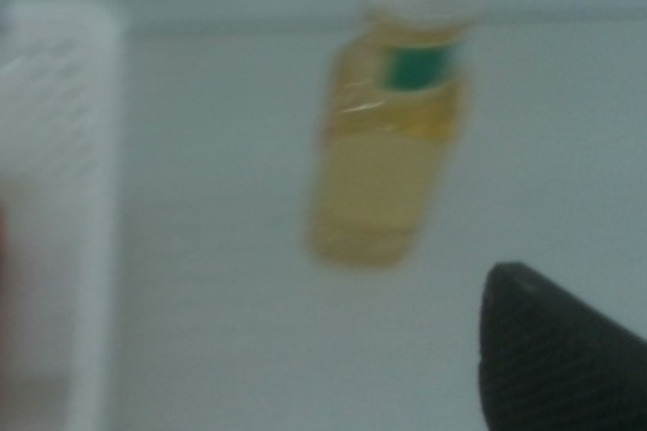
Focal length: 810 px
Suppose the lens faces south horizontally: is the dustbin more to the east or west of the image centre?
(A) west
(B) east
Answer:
(B) east
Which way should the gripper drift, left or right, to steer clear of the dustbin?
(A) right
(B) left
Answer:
(A) right
